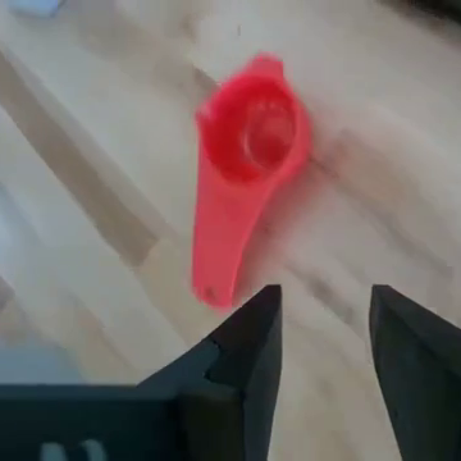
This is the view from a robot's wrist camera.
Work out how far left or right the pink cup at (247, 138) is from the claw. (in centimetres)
Should be 3.4 centimetres left.

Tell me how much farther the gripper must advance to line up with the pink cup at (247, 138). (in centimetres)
14.8 centimetres more.

